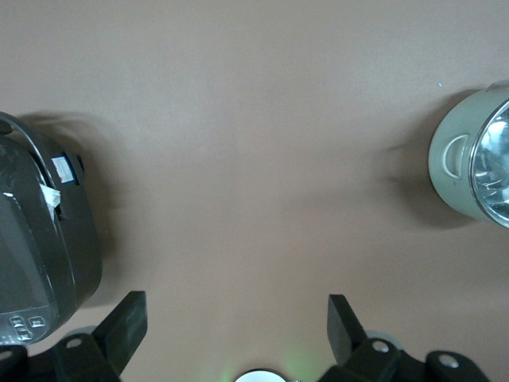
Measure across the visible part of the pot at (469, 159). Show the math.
Actual size ≈ 21.1 cm
Opposite edges: (468, 97), (468, 216)
Size in the image = 216 − 97 = 119 px
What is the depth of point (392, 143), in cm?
60.7
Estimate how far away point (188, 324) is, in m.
0.70
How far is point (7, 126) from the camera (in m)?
0.49
